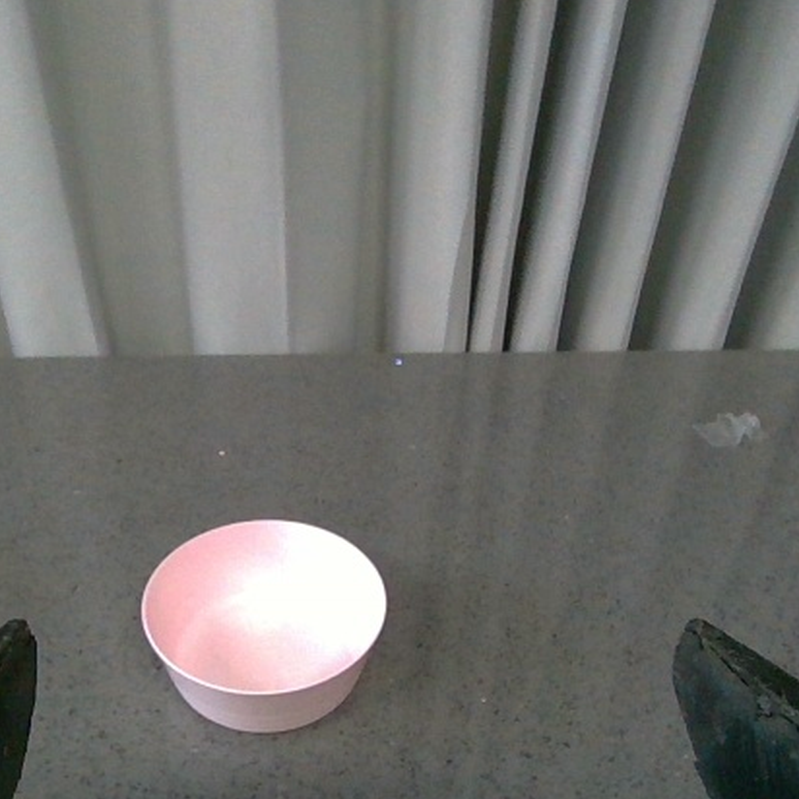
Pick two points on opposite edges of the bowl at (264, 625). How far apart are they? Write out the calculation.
True size ≈ 12.0 cm
Edge pixels: (208, 720), (306, 524)
Size in pixels = √((306 - 208)² + (720 - 524)²) = 219 px
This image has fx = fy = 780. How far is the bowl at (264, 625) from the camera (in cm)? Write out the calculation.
Distance = focal length · true size / size in pixels = 780 · 12.0 / 219 = 42.7 cm
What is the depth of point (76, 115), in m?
0.635
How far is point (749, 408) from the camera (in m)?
0.644
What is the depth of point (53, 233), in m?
0.674
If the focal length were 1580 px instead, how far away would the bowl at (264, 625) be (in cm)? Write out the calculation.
Distance = focal length · true size / size in pixels = 1580 · 12.0 / 219 = 86.6 cm
